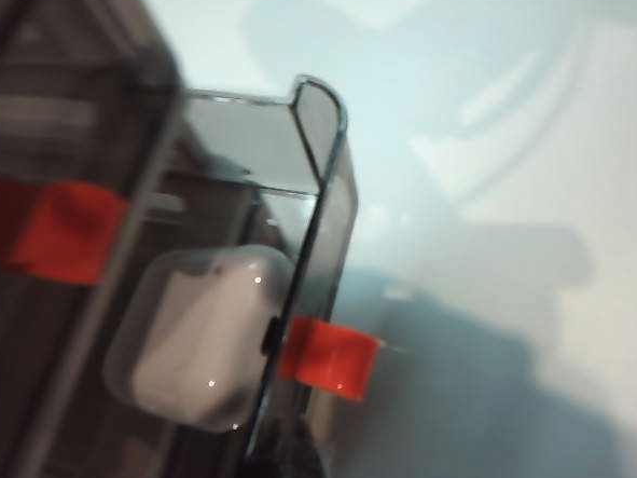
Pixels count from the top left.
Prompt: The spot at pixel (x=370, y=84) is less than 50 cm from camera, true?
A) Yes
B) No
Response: A

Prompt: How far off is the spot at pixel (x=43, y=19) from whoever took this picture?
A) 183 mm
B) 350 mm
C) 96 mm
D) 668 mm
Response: C

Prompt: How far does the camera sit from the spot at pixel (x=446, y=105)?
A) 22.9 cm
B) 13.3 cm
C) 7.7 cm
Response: A

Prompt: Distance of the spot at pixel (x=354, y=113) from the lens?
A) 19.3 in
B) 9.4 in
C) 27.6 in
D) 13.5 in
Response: B

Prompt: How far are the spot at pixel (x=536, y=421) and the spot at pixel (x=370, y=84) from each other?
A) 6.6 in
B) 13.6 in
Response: A

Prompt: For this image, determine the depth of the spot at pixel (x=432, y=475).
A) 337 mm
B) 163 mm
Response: B

